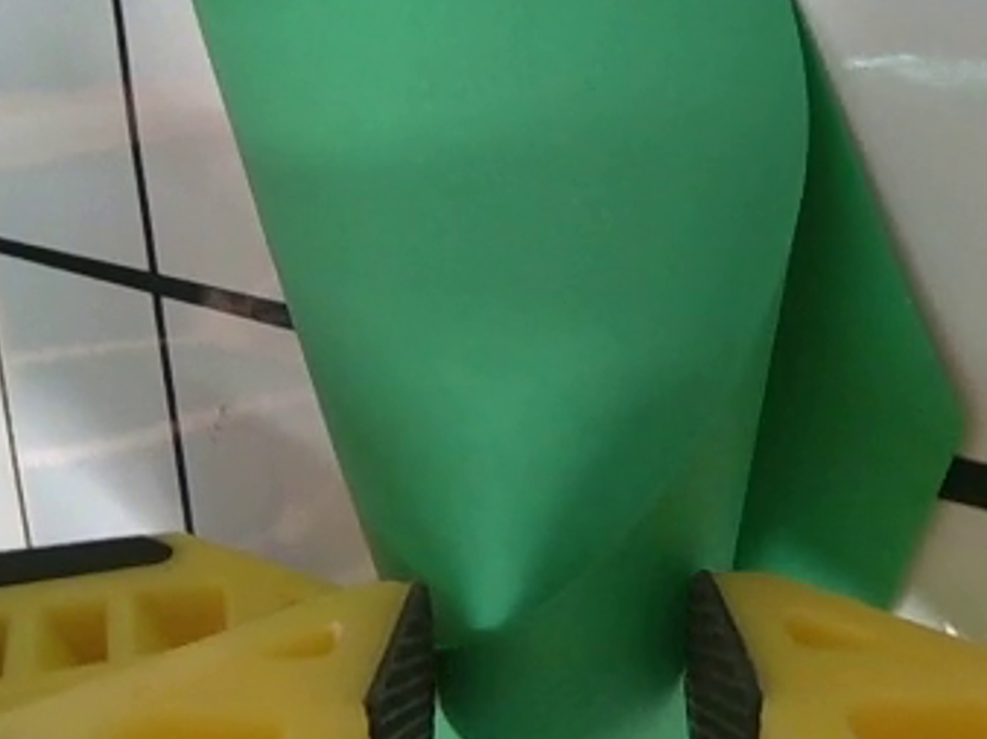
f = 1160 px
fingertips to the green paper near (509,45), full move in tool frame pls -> Left 5 mm, then up 35 mm, then forward 45 mm
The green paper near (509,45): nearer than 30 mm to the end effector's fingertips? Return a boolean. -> False
